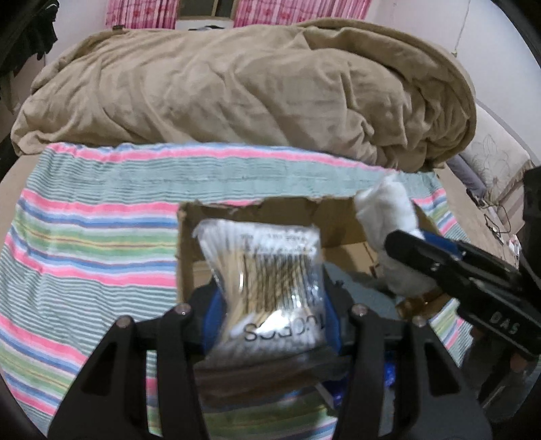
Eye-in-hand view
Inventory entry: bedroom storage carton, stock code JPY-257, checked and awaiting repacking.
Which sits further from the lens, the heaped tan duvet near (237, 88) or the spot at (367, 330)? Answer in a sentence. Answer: The heaped tan duvet near (237, 88) is the farther one.
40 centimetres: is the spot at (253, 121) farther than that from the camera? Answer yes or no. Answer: No.
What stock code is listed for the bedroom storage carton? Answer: The stock code listed for the carton is JPY-257.
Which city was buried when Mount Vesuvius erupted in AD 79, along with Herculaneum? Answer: Pompeii was buried in that eruption along with Herculaneum.
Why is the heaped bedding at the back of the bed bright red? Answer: It's tan, not red.
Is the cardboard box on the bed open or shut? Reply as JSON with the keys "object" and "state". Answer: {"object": "cardboard box", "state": "open"}
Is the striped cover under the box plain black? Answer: No, it has pastel stripes in colours such as pink, blue and green.
